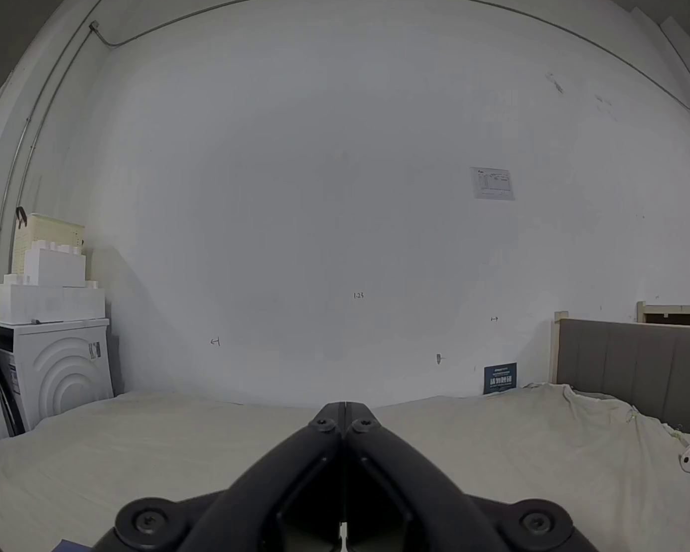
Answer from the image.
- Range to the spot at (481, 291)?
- ~45.4 inches.
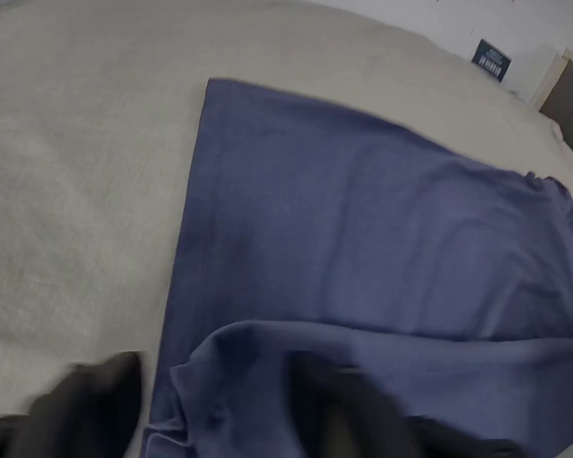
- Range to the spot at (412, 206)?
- ~9.1 inches.
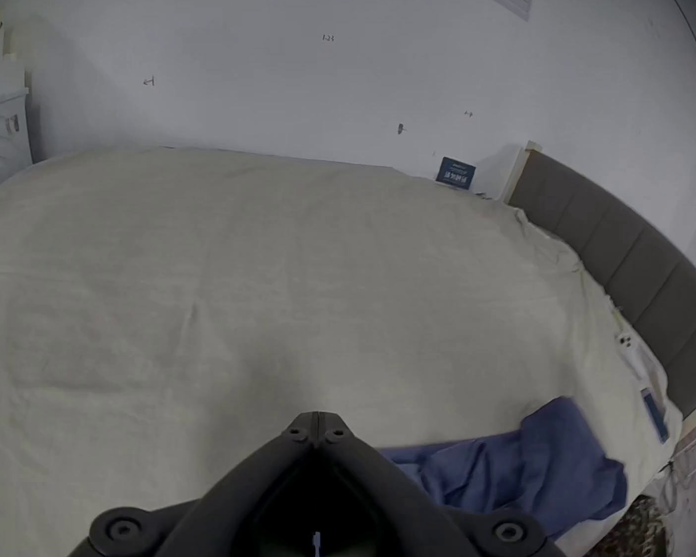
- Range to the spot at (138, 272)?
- ~12.5 inches.
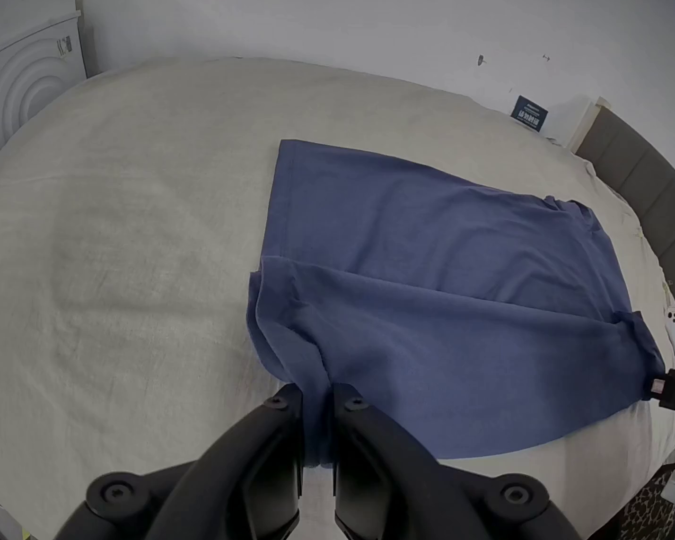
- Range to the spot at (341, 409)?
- ~3.3 inches.
